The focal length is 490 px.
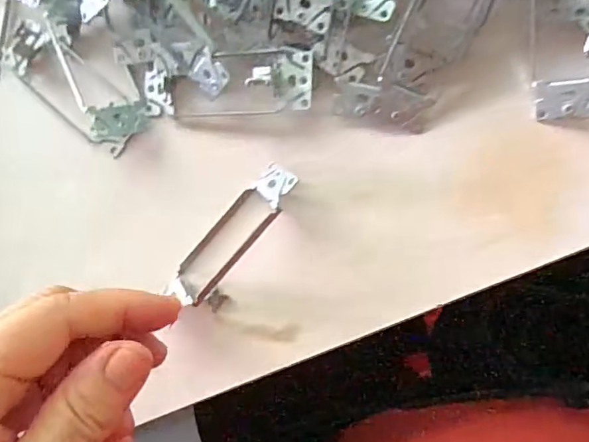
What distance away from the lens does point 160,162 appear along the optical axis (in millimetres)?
302

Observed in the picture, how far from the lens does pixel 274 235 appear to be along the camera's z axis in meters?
0.28

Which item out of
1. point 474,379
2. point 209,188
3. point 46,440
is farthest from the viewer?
point 474,379

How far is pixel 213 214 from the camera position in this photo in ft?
0.95

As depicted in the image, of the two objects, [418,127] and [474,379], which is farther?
[474,379]

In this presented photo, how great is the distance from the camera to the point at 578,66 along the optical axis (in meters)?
0.26

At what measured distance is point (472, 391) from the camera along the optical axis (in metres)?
0.36

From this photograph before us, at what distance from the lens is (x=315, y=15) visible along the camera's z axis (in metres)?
0.27

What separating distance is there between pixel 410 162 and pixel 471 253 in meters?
0.06

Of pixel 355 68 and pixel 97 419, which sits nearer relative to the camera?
pixel 97 419

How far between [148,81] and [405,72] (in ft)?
0.50

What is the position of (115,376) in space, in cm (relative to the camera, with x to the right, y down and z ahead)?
(-6.4, 5.5, 17.4)

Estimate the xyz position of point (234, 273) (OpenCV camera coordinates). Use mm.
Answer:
(-35, 30, 284)

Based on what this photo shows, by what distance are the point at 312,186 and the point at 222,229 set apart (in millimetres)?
58

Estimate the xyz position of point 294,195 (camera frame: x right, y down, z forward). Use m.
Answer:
(0.000, -0.014, 0.277)

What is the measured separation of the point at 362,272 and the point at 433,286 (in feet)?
0.13

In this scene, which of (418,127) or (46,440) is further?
(418,127)

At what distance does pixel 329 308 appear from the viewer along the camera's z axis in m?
0.28

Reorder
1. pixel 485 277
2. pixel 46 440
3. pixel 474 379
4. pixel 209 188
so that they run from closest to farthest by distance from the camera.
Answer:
pixel 46 440
pixel 485 277
pixel 209 188
pixel 474 379

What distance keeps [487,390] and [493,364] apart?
2.0 centimetres

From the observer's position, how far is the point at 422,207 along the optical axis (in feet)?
0.90

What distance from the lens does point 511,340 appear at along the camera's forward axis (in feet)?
1.19

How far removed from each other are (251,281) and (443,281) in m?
0.11
